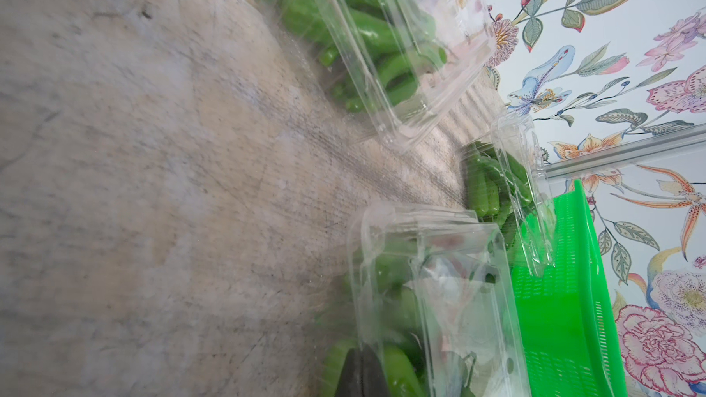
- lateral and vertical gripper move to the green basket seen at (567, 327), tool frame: Right 0.220 m, down 0.138 m.
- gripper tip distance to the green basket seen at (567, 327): 0.294 m.
